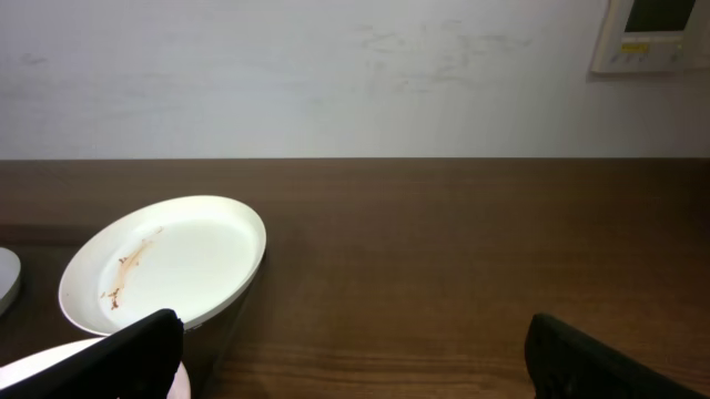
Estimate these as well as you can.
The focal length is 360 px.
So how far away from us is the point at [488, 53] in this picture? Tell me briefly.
It's roughly 21.2 inches from the lens.
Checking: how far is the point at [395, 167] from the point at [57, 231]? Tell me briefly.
roughly 18.7 inches
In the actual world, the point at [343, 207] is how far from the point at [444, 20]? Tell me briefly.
The distance is about 12.2 inches.
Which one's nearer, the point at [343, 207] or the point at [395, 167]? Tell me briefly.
Should be the point at [343, 207].
